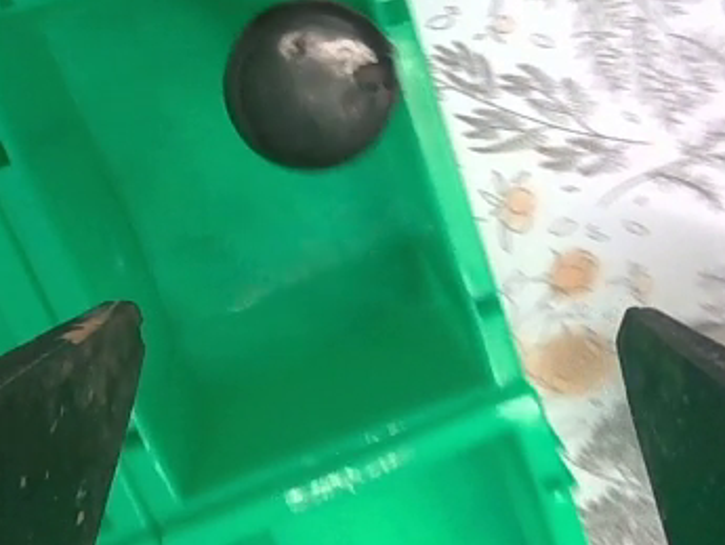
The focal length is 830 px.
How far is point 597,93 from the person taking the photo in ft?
1.02

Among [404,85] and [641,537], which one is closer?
[404,85]

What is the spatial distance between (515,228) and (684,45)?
9.5cm

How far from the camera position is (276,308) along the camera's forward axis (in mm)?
317

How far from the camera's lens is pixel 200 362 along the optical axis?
0.32 meters

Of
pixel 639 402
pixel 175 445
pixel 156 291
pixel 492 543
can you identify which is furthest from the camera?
pixel 492 543

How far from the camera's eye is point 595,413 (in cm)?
35.1

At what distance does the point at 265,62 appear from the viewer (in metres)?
0.19

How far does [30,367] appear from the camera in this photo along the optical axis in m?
0.11

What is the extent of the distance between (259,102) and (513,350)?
4.31 inches

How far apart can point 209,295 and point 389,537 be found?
0.421 feet

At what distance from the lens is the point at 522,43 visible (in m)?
0.30

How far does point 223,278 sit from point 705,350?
0.22 meters

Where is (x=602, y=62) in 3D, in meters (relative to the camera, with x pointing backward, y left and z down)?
(-0.307, -0.091, -0.080)

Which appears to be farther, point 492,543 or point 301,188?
point 492,543

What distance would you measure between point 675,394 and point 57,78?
229 millimetres

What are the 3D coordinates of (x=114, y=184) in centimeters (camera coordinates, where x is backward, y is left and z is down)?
(-29.5, 8.8, -3.2)

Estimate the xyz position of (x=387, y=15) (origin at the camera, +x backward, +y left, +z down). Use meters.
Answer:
(-0.217, -0.007, -0.068)

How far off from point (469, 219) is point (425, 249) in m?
0.07

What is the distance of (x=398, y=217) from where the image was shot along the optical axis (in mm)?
312

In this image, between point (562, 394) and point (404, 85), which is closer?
point (404, 85)

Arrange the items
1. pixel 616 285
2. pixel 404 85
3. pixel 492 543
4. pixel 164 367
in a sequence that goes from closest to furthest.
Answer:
1. pixel 404 85
2. pixel 164 367
3. pixel 616 285
4. pixel 492 543

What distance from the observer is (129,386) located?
0.486 feet
